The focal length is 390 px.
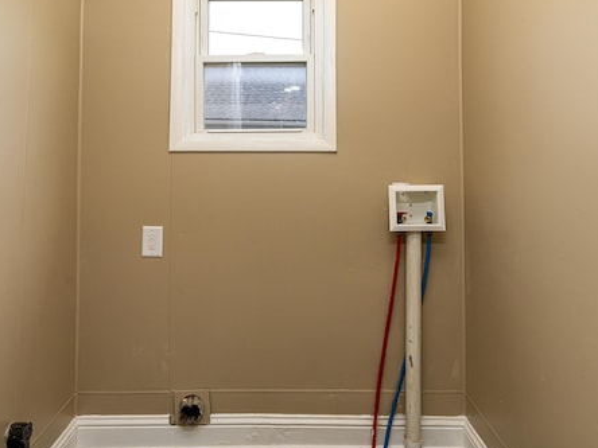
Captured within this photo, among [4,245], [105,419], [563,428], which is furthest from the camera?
[105,419]

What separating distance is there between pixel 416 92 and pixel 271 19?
770mm

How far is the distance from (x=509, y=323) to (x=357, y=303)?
2.01 ft

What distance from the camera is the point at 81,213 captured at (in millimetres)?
1741

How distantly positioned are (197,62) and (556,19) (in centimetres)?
141

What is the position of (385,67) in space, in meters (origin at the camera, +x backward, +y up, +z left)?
(-1.81, 0.69, -0.39)

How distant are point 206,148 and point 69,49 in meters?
0.68

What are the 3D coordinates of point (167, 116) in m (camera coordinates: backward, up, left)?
(-1.78, 0.48, 0.59)

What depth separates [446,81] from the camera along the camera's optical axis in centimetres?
181

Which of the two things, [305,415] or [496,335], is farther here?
[305,415]

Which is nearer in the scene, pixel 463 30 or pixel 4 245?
pixel 4 245

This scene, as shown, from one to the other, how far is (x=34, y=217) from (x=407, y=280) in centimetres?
147

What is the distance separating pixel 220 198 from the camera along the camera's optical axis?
5.79 ft

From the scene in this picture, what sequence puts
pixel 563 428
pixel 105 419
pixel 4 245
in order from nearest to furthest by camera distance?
pixel 563 428
pixel 4 245
pixel 105 419

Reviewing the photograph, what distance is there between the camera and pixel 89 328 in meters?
1.71

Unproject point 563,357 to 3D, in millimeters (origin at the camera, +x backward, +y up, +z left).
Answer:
(-1039, -358, -707)

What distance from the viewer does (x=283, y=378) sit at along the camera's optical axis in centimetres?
173

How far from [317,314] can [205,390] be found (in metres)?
0.60

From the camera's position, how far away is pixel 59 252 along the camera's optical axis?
1584 mm

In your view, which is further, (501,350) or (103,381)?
(103,381)

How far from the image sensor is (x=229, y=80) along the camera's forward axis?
1895 mm

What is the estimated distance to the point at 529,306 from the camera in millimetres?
1213

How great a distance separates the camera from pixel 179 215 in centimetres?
175
